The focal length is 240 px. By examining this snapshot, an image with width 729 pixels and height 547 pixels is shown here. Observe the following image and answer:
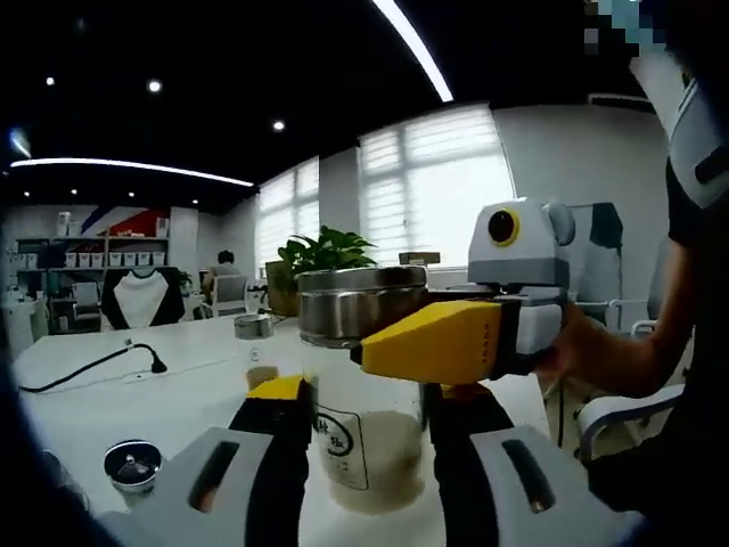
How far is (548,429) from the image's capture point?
0.510ft

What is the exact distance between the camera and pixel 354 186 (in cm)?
277.0

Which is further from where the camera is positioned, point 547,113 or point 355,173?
point 355,173

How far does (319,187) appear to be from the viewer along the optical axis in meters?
3.076

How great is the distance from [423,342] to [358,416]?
1.71 inches

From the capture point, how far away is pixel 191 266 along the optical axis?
12.714 ft

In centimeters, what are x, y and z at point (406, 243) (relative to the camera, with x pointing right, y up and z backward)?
(36.1, 29.5, -248.1)

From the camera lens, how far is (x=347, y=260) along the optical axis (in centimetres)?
85.1

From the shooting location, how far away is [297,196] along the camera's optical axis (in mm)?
3369

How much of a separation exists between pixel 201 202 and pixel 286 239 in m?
2.761

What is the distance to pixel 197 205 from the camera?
406.9 centimetres

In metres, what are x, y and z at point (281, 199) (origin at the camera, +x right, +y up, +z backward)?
(-1.459, 1.160, -3.578)

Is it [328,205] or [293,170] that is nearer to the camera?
[328,205]

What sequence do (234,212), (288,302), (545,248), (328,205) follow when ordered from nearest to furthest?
(545,248)
(288,302)
(328,205)
(234,212)

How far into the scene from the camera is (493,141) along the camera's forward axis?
6.316ft

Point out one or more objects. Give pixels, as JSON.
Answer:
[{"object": "potted plant", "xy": [328, 247]}]

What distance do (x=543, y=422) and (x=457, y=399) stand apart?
21.0 cm
